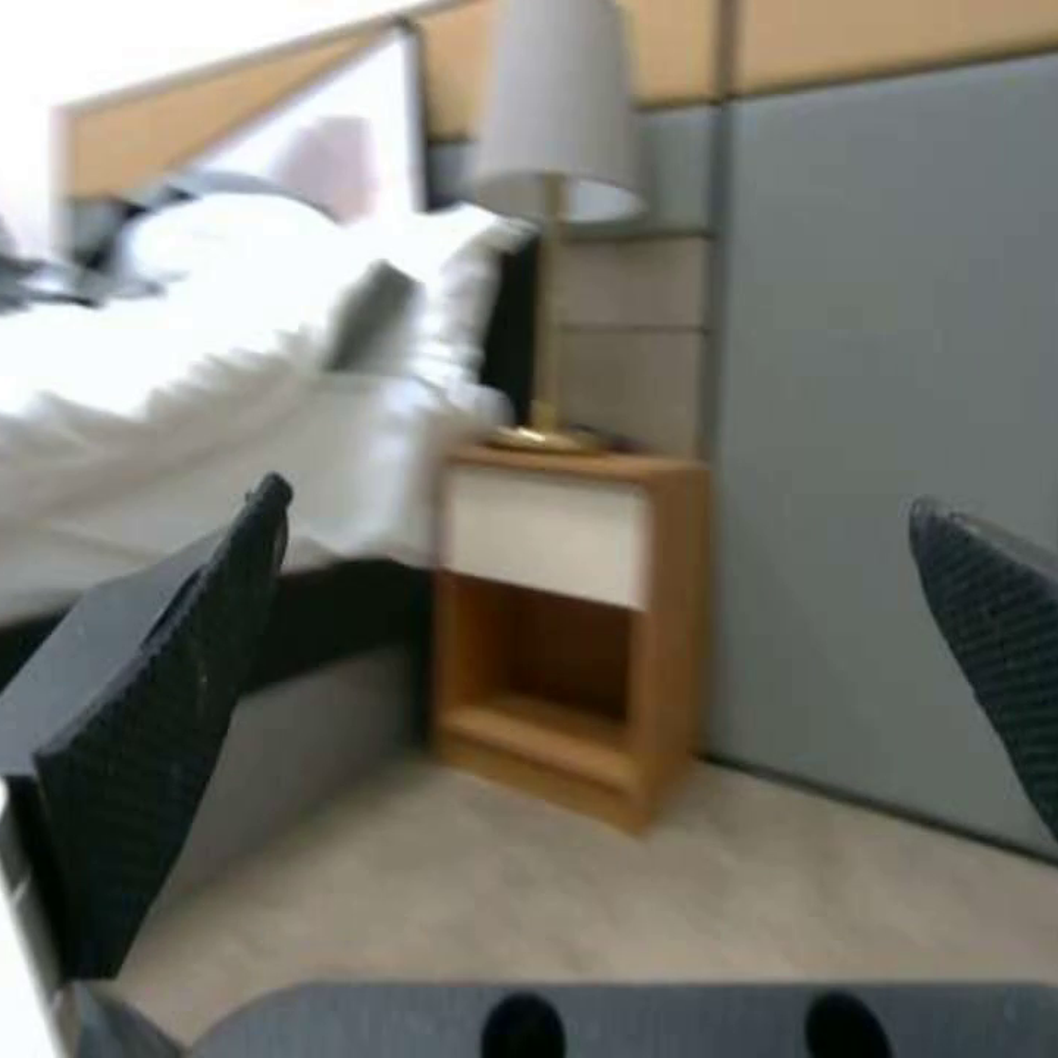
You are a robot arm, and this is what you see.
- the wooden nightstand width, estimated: 19.0 inches
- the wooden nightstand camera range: 44.0 inches
